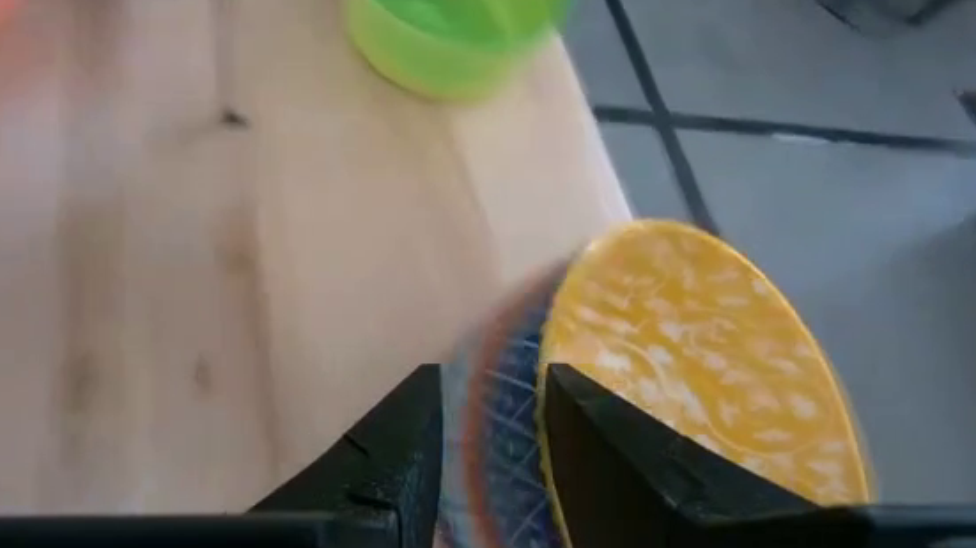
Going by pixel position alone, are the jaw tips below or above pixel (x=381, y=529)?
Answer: Above.
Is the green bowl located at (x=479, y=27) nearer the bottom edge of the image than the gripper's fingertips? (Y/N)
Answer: N.
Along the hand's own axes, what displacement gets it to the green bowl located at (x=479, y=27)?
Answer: 0.5 cm to the right / 8.4 cm up / 25.5 cm forward.
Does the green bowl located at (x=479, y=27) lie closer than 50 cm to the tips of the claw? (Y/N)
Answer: Y.
